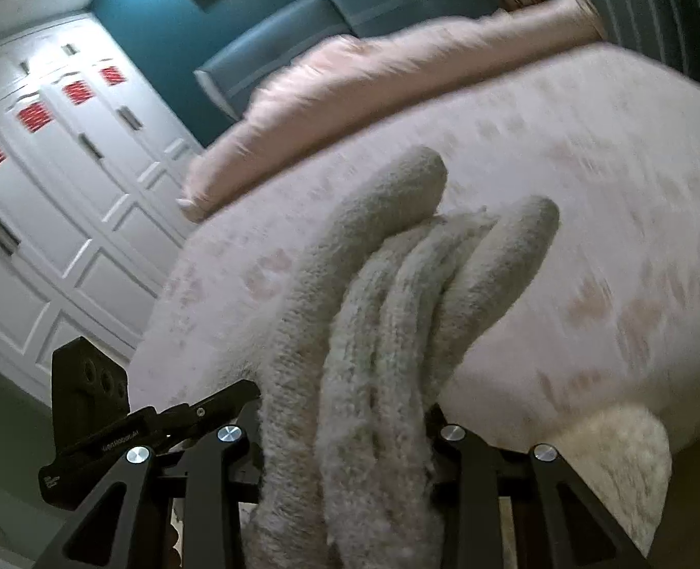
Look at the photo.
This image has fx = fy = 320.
Point (246, 425) is how far from the camera? Reply in plain English.

Point (246, 425) appears at a camera distance of 85 mm.

Estimate depth: point (530, 119). Reply in plain English.

The estimated depth of point (530, 119) from the camera is 485 mm.

the camera and point (210, 300) more than 380 mm apart? Write 1 for yes and 0 for no.

1

Depth of point (425, 537) from the viewer? Reply in plain English.

The distance between the lens and point (425, 537) is 60 mm.

Depth estimate for point (158, 404), please. Reply in plain English.

Seen from the camera, point (158, 404) lies at a depth of 491 mm.

distance from camera to point (439, 470)? Reply in plain English.

The distance from the camera to point (439, 470) is 71 mm.

What depth would a depth sensor at the camera report for point (595, 306)? Reply in plain English.

Looking through the camera, point (595, 306) is about 236 mm away.

